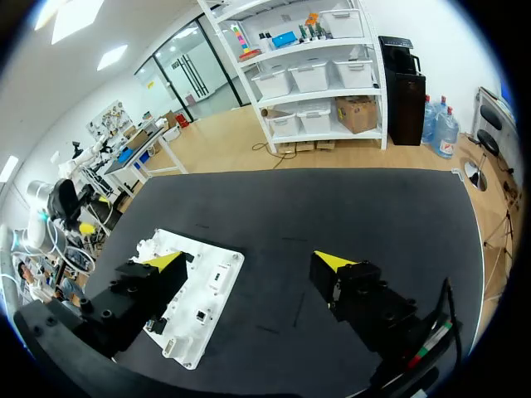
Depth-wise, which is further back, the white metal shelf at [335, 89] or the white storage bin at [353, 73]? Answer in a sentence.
For the white metal shelf at [335, 89] versus the white storage bin at [353, 73], the deeper object is the white metal shelf.
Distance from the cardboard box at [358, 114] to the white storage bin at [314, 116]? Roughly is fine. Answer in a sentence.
Between the white storage bin at [314, 116] and the cardboard box at [358, 114], the distance is 370 mm.
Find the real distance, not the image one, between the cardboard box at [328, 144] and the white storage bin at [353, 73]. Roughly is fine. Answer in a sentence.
A straight line from the cardboard box at [328, 144] to the white storage bin at [353, 73] would be 677 mm long.
